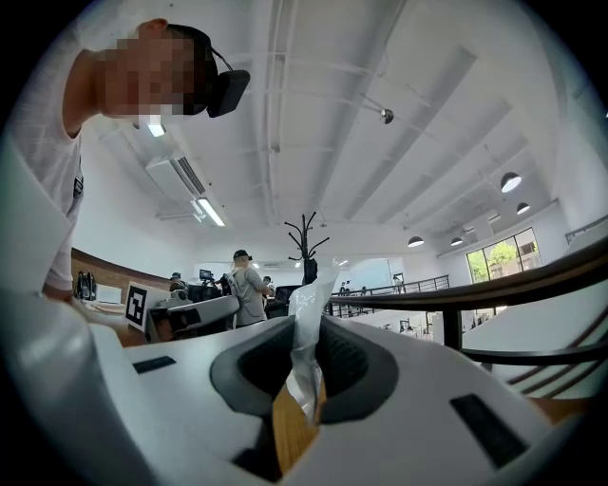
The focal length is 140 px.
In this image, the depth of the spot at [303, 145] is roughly 2.69 metres.
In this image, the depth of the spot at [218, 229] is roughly 4.92 metres.
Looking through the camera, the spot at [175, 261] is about 3.69 metres away.
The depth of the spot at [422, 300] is 0.47 metres.
